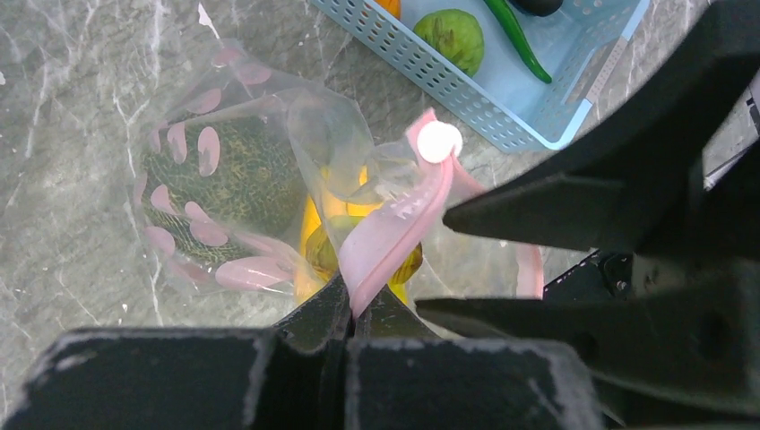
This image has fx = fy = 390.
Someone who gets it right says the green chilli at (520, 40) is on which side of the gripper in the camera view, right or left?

right

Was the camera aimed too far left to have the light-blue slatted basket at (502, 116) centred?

yes

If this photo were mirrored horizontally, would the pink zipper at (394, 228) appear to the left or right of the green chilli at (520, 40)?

right

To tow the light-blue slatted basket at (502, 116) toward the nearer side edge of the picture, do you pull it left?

no

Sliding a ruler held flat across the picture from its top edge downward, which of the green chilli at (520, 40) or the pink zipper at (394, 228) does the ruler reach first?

the green chilli

